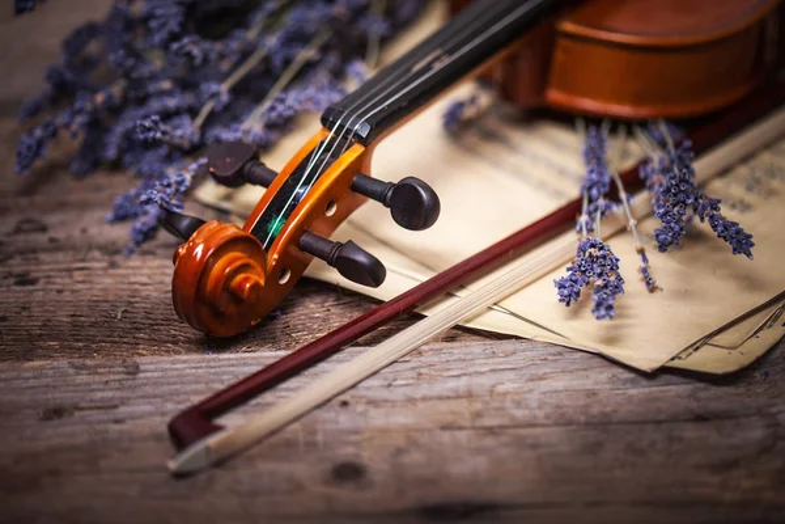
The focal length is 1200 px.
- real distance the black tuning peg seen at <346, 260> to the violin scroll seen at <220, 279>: 1.9 in.
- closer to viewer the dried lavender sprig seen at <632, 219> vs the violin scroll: The violin scroll.
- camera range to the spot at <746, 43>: 22.6 in.
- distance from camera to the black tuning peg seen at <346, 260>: 18.2 in.
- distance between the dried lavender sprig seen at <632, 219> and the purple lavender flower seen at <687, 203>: 1.4 in.
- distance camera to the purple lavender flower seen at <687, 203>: 19.3 in.
